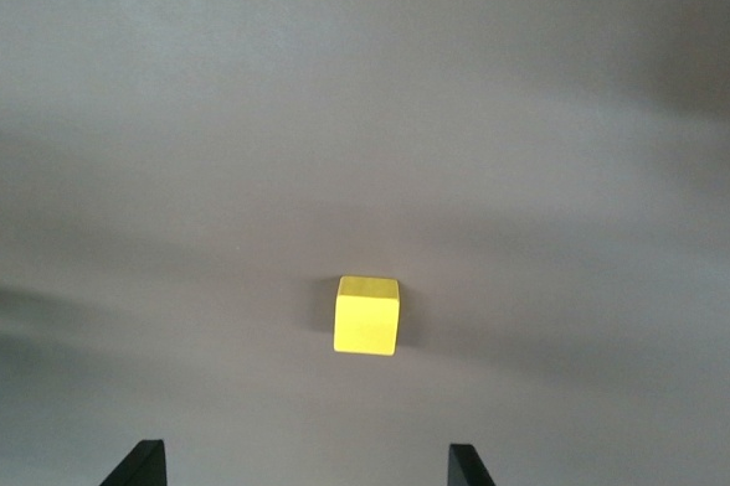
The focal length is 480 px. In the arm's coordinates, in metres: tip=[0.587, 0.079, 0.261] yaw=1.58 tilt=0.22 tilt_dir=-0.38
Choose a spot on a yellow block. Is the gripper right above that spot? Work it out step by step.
Yellow block: at (369, 300)
Where the gripper would land: (352, 255)
Offset right in the image ~ 0.016 m
Offset up in the image ~ -0.023 m
Image right, in the arm's axes = (cos(yaw), sin(yaw)) = (cos(1.58), sin(1.58)) = (-0.009, 1.000)
Image up, in the arm's axes = (-sin(yaw), cos(yaw)) = (-1.000, -0.009)
Move = offset right * image right + offset up * image up = 0.016 * (-0.009, 1.000) + (-0.023) * (-1.000, -0.009) = (0.023, 0.016) m
New position = tip + move = (0.587, 0.079) + (0.023, 0.016) = (0.610, 0.095) m
Distance to move = sqrt(0.023**2 + 0.016**2) = 0.028 m
Lined up (within 0.02 m)? 0.028 >= 0.02, so no
